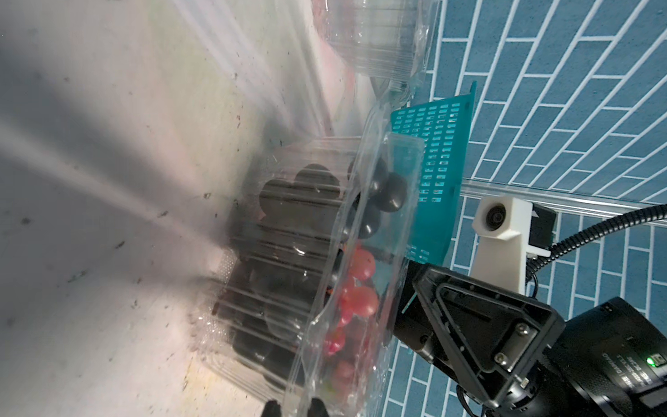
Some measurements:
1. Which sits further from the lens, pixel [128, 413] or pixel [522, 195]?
pixel [522, 195]
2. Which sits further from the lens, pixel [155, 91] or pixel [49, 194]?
pixel [155, 91]
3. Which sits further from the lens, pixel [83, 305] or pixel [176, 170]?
pixel [176, 170]
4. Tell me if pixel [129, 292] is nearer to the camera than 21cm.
Yep
